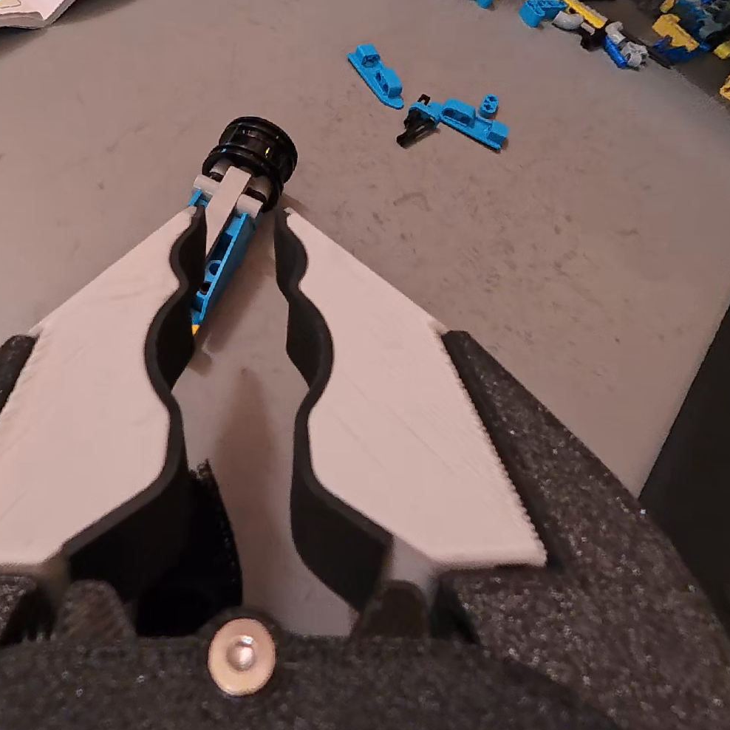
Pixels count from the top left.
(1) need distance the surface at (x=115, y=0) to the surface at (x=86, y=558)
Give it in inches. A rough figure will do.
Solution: ~11 in
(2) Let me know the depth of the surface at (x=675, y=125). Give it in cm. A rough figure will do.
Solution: ~35 cm
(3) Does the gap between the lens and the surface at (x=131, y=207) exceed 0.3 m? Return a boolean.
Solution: false
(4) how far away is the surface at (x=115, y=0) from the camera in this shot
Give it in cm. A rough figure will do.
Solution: ~24 cm
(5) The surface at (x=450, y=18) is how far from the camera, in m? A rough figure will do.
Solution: ~0.33 m
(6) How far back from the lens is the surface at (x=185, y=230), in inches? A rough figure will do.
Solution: ~4 in
